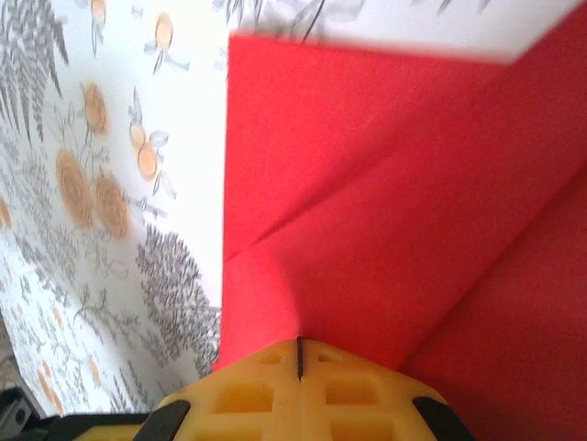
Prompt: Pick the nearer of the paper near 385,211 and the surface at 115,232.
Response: I'd say the paper near 385,211.

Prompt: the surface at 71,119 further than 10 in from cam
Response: No.

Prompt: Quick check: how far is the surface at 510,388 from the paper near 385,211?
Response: Just about 39 mm.

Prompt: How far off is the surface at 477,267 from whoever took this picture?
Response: 64 mm, roughly.

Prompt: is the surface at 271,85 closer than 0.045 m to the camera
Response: No.

